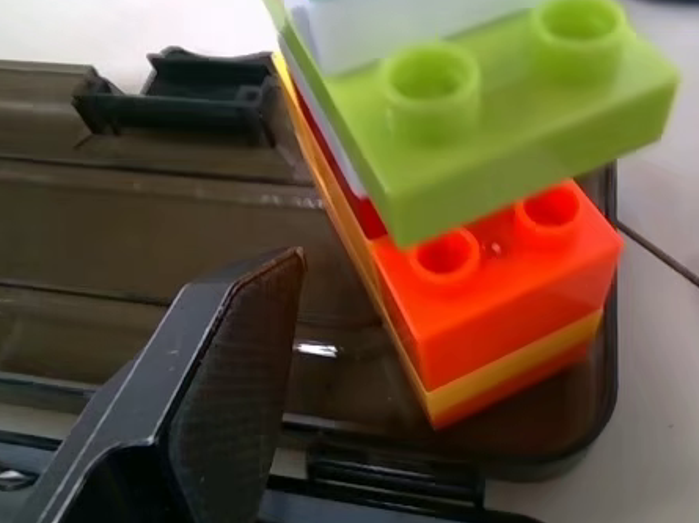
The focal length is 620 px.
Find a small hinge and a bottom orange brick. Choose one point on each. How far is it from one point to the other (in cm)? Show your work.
Small hinge: at (374, 470), depth ≈ 9.6 cm
Bottom orange brick: at (526, 366), depth ≈ 10.3 cm
Gap in the image plane ≈ 2.9 cm
Depth gap = 10.3 - 9.6 = 0.7 cm
Straight-line distance = √(gap in the image plane² + depth gap²) = √(2.9² + 0.7²) = 3.0 cm
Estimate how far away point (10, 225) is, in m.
0.137
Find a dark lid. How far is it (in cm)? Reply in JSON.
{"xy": [91, 288], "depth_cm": 12.5}
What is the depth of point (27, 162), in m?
0.150
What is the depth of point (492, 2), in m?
0.070
